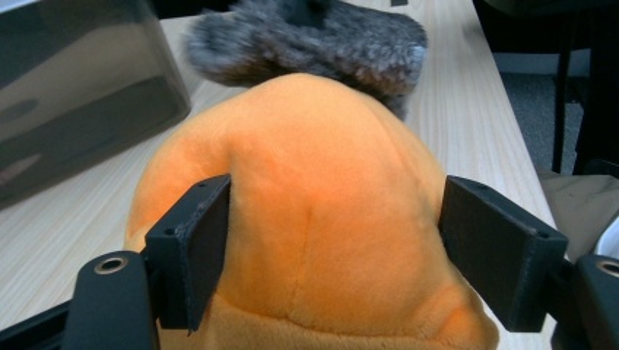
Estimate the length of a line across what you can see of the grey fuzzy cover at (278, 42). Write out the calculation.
Actual size ≈ 9.9 cm
Edge pixels: (194, 26), (419, 69)
Size in pixels = sqrt((419 - 194)^2 + (69 - 26)^2) = 229 px
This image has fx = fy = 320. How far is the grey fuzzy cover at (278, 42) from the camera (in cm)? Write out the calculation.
Depth = focal length * actual size / size in pixels = 320 * 9.9 / 229 = 13.8 cm
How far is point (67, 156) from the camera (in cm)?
25.2
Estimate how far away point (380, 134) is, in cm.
9.2
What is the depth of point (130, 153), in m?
0.271
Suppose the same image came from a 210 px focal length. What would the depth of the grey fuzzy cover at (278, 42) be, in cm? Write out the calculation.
Depth = focal length * actual size / size in pixels = 210 * 9.9 / 229 = 9.1 cm
